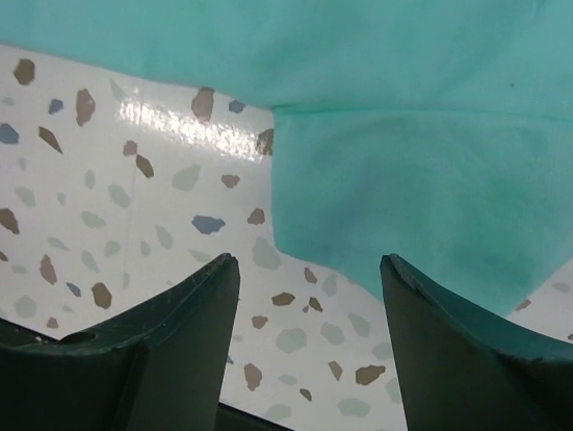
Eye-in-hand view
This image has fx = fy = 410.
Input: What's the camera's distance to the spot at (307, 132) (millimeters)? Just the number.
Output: 204
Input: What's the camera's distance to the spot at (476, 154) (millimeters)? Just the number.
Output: 186
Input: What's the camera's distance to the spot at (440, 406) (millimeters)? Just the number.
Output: 80
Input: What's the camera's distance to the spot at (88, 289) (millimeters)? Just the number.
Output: 275
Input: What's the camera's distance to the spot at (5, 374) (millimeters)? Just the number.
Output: 44
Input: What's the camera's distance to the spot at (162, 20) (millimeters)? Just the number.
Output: 205
